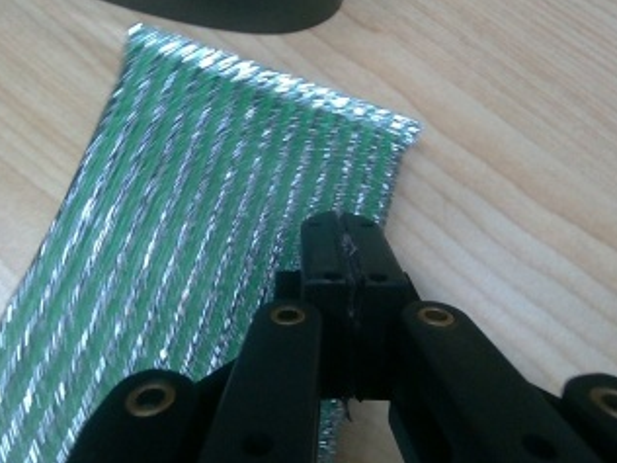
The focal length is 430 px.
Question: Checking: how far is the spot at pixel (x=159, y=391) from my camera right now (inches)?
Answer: I'd say 2.3 in.

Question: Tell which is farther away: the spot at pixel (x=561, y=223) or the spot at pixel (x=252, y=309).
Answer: The spot at pixel (x=561, y=223) is more distant.

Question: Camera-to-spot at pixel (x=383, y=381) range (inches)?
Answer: Close to 3.2 in.

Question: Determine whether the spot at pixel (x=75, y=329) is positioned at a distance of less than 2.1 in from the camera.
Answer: No

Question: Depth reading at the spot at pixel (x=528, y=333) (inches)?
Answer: 5.2 in or so.

